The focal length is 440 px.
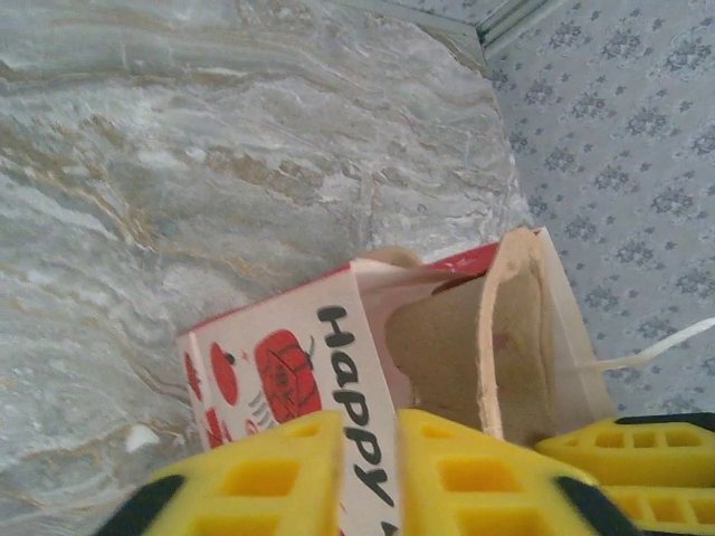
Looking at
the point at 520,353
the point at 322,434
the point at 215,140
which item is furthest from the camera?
the point at 215,140

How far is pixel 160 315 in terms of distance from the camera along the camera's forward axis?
34.1 centimetres

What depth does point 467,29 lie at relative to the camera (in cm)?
70.4

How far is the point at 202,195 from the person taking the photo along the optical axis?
38.1 centimetres

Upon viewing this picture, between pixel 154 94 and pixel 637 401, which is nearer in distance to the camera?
pixel 154 94

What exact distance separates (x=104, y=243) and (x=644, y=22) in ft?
2.304

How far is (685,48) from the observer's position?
0.556 meters

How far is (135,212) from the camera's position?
1.135 feet

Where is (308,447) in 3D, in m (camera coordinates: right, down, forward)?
(-0.009, 0.030, 0.072)

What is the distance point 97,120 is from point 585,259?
0.677 meters

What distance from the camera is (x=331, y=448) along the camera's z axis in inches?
2.86

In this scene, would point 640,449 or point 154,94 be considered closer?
point 640,449

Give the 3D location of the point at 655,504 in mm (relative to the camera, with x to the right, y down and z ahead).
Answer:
(94, 75, 139)

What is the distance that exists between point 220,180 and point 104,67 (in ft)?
0.412

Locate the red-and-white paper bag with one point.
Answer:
(280, 370)

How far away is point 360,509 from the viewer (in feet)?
0.576

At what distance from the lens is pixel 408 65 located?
0.581 m

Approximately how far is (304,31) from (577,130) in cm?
44.3
